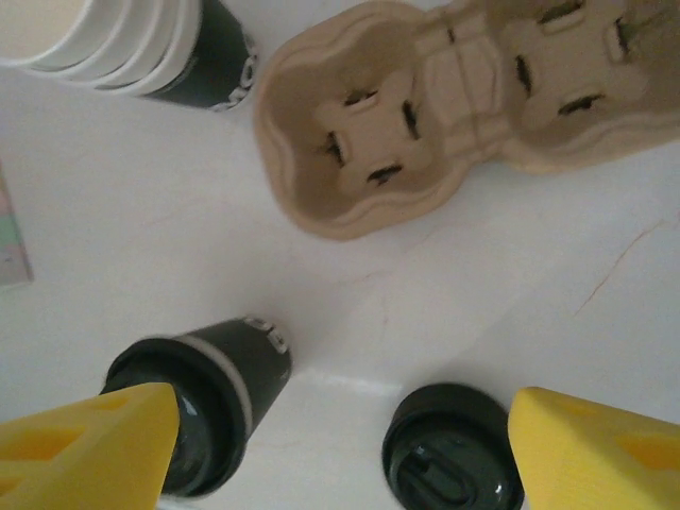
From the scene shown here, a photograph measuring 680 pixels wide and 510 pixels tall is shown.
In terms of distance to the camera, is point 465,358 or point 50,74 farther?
point 465,358

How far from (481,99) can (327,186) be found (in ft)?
0.31

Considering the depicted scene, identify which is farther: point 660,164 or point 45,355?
point 45,355

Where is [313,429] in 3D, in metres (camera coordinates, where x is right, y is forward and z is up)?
(-0.019, 0.325, -0.136)

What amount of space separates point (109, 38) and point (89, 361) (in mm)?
313

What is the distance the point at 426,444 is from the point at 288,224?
0.17 m

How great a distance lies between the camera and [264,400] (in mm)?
247

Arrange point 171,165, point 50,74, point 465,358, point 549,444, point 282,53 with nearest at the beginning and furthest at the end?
1. point 549,444
2. point 50,74
3. point 282,53
4. point 465,358
5. point 171,165

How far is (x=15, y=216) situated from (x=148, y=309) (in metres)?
0.16

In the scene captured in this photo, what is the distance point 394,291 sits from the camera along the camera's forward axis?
0.29m

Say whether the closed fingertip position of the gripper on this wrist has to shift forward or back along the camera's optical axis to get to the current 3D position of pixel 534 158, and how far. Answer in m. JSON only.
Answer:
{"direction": "forward", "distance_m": 0.098}

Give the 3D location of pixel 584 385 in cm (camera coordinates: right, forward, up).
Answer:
(15.9, 26.6, -8.4)

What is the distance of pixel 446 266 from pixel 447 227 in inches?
1.02

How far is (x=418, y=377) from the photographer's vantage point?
296 millimetres

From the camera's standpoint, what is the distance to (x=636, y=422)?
0.07 meters

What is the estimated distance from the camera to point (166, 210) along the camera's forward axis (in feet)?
1.11

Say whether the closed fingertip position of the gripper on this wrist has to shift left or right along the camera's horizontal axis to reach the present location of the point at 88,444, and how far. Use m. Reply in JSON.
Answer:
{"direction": "left", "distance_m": 0.041}

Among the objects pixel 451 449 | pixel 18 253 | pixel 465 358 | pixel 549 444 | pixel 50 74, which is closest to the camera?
pixel 549 444

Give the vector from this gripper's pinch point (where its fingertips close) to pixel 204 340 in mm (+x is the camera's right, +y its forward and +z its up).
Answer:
(-76, 139, -14)

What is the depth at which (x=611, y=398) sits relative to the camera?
0.863 feet

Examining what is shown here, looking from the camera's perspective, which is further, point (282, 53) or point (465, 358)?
point (465, 358)

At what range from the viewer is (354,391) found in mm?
311

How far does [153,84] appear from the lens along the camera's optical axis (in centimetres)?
21.3

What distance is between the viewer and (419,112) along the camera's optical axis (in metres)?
0.22

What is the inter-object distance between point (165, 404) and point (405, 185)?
16.3 centimetres

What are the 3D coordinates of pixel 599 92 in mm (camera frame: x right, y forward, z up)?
(129, 204, 80)

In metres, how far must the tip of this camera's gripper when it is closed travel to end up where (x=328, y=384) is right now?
0.23
